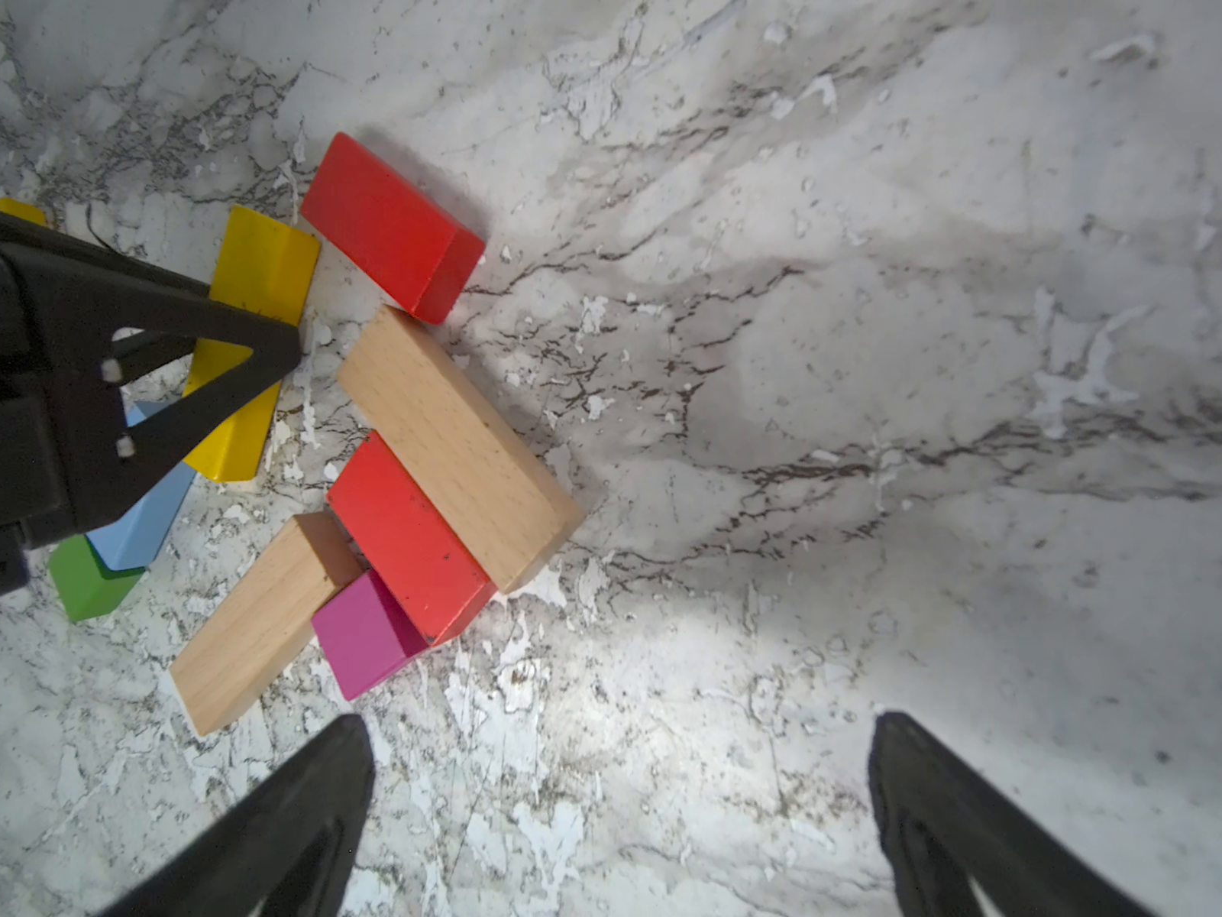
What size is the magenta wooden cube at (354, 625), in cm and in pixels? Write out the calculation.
True size: about 3.0 cm
Opposite edges: (334, 598), (390, 675)
Size in the image = sqrt((390 - 334)^2 + (675 - 598)^2) = 95 px
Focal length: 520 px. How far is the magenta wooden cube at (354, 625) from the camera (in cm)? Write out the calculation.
Depth = focal length * true size / size in the image = 520 * 3.0 / 95 = 16.4 cm
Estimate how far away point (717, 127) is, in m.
0.142
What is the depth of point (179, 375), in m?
0.218
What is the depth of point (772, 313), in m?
0.137
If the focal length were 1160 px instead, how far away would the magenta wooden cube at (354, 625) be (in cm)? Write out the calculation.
Depth = focal length * true size / size in the image = 1160 * 3.0 / 95 = 36.6 cm
